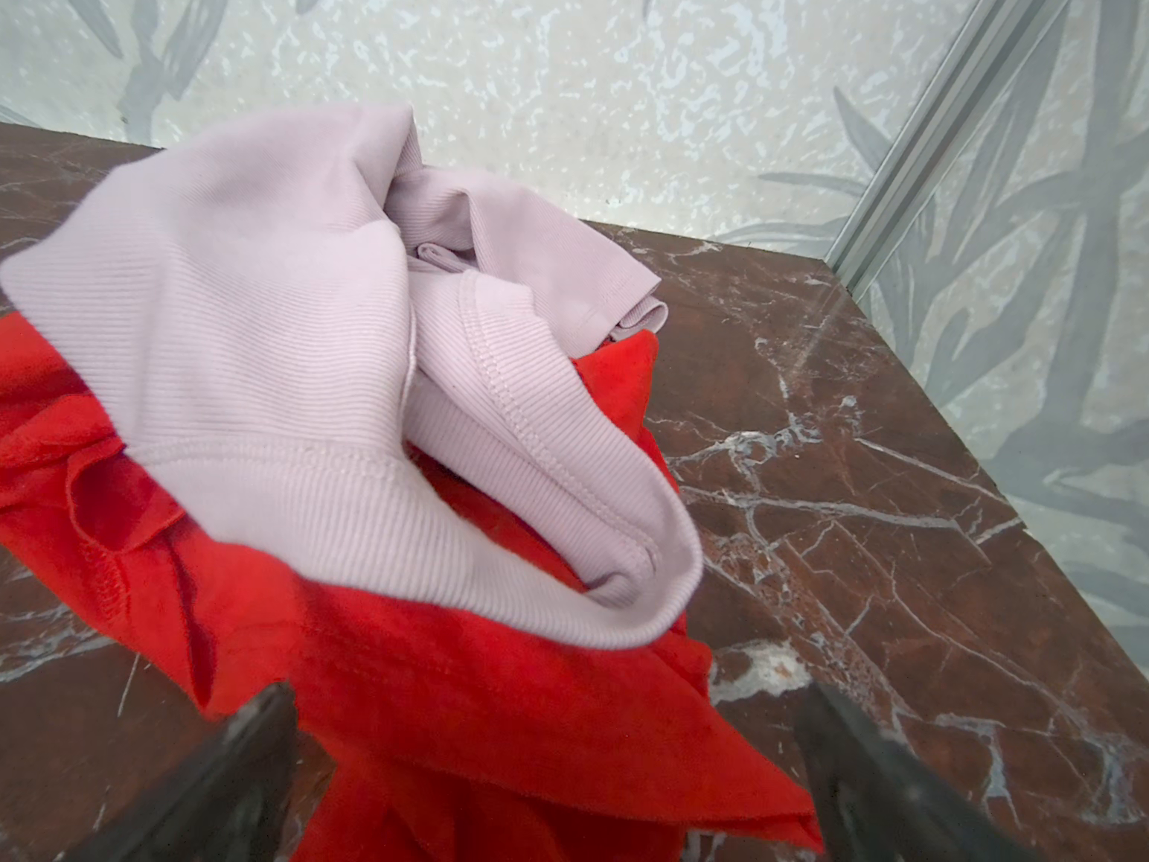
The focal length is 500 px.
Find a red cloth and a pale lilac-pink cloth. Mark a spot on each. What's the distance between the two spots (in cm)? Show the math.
Red cloth: at (512, 745), depth ≈ 12.3 cm
Pale lilac-pink cloth: at (299, 298), depth ≈ 13.9 cm
Difference in the image plane ≈ 12.2 cm
Depth difference = 13.9 − 12.3 = 1.6 cm
Distance = √(difference in the image plane² + depth difference²) = √(12.2² + 1.6²) = 12.3 cm
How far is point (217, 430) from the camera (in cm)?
11.2
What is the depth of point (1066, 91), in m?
0.323
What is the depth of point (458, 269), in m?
0.256
